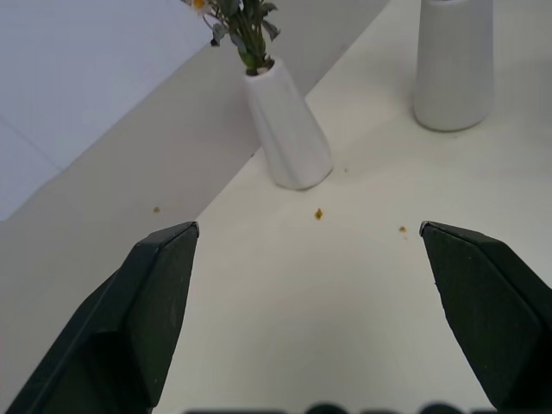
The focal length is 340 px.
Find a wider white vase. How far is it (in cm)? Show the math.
Pixel: (296, 147)
Edges: (259, 134), (313, 116)
Apparent size = sqrt((313 - 259)^2 + (134 - 116)^2) = 57 px
Actual size ≈ 6.0 cm
Distance = focal length * actual size / apparent size = 340 * 6.0 / 57 = 35.8 cm
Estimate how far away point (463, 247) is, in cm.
8.1
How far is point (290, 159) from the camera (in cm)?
37.1
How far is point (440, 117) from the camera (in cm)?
36.6
